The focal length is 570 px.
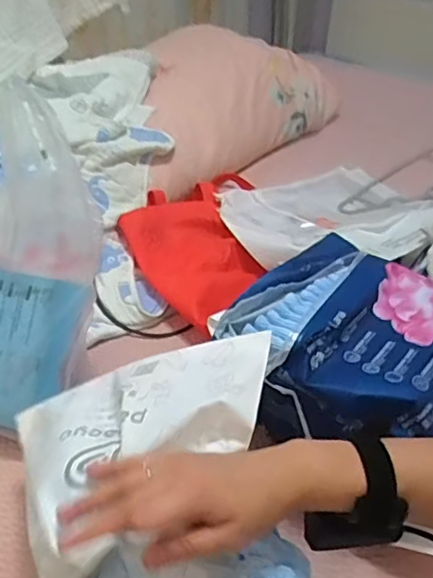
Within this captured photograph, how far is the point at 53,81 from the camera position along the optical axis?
3.291 ft

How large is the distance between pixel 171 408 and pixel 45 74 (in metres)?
0.801

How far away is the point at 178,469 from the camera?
0.383 m

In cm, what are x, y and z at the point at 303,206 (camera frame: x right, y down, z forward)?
(14.7, -14.2, 99.0)

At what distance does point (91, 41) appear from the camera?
1.160 m

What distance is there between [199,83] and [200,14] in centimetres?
82.0

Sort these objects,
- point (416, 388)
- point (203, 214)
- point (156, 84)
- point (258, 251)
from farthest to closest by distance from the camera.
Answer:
point (156, 84) → point (203, 214) → point (258, 251) → point (416, 388)

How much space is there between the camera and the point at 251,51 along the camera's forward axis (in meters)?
1.023

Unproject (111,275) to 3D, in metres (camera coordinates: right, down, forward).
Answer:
(-0.157, -0.020, 0.844)

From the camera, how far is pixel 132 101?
38.81 inches

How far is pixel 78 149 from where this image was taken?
2.874 feet

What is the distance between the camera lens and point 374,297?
0.614 m

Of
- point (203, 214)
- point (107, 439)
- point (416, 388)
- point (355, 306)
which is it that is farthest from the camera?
point (203, 214)

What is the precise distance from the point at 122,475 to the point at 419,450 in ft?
0.699

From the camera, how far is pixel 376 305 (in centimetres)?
62.6

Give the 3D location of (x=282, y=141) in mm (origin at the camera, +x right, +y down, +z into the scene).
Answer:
(126, -283, 1105)

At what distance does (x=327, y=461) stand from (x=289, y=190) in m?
0.664

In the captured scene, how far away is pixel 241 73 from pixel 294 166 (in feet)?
0.878

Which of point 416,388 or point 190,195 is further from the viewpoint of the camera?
point 190,195

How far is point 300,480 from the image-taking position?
0.393 metres

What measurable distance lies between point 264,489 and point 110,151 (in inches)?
25.96

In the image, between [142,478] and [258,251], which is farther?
[258,251]
